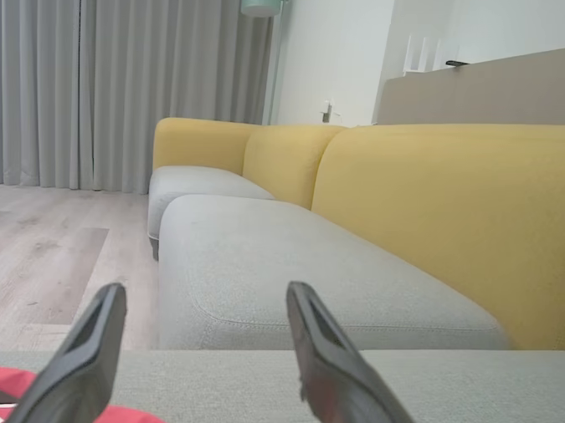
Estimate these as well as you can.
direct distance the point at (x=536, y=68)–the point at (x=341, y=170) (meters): 0.60
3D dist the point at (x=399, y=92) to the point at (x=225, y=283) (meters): 1.42
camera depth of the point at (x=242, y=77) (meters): 3.63
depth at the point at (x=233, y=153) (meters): 2.81
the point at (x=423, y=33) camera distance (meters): 1.97
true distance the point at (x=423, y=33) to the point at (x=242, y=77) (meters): 1.94
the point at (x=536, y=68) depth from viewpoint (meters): 1.25
